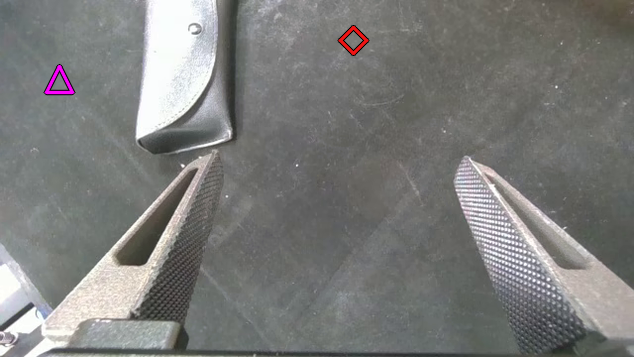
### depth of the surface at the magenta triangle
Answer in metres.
0.309 m

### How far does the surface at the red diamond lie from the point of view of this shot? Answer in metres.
0.245 m

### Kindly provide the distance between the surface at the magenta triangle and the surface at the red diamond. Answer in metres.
0.284 m

